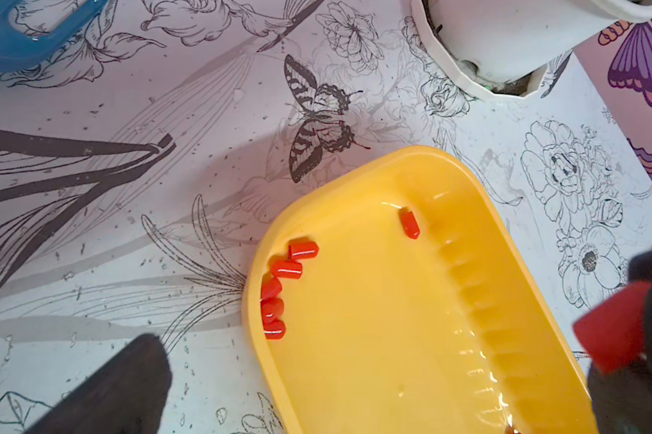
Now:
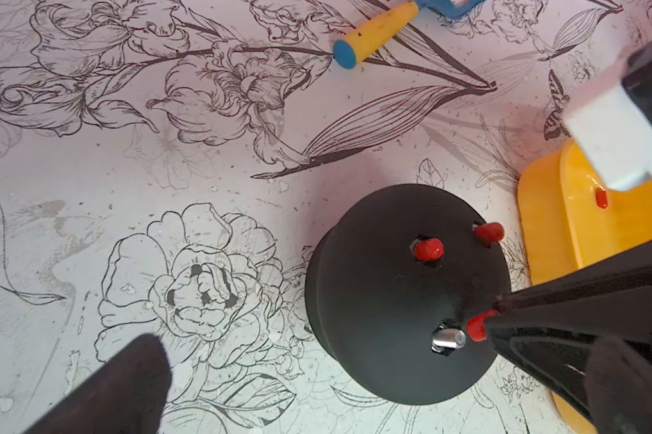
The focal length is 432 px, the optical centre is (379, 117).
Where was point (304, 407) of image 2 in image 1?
out of view
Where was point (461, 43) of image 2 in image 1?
[72, 99]
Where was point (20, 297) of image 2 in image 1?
out of view
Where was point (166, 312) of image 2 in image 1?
out of view
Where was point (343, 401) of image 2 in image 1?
out of view
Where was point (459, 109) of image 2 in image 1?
[86, 232]
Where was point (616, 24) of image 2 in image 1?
out of view
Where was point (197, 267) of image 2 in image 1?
out of view
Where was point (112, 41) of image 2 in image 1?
out of view
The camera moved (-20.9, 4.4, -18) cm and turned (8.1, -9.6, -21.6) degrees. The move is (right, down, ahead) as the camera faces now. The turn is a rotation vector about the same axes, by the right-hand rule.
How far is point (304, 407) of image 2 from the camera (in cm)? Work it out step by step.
Match in image 1: out of view, so can't triangulate
Depth ≈ 27.4 cm
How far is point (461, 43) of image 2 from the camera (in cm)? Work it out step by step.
Match in image 1: (72, 99)
Lens distortion: small
With the camera's turn undone = (72, 99) rotated by (-8.1, 9.6, 21.6) degrees = (185, 70)
Shift in x = 185 − 461 = -276 px
Pixels from centre = 185 − 379 = -194 px
Depth = (focal length × move right − pixels from centre × move ahead) / shift = (432 × (-20.9) − (-194) × (-18)) / (-276) = (-9028.8 − 3492) / (-276) = -12520.8 / (-276) = 45.4 cm
